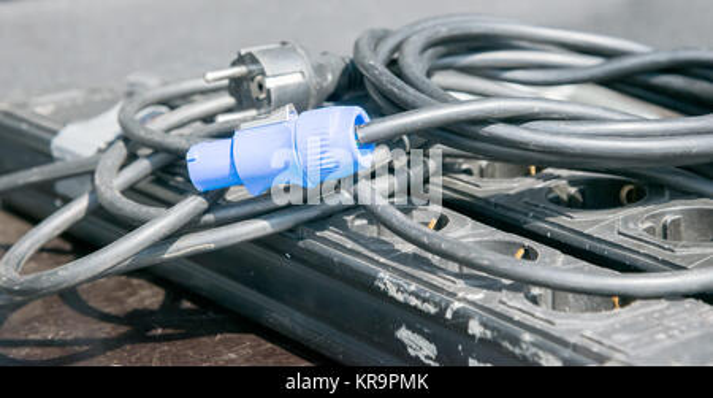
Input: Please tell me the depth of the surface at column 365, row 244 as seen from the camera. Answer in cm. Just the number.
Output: 60.4
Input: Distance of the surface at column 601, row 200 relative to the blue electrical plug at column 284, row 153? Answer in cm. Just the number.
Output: 16.1
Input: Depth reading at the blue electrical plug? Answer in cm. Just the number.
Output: 58.0
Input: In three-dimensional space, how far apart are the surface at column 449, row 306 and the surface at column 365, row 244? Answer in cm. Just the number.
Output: 6.2
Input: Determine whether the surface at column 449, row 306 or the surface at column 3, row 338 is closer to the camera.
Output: surface at column 449, row 306
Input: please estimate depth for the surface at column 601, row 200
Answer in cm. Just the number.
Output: 67.4
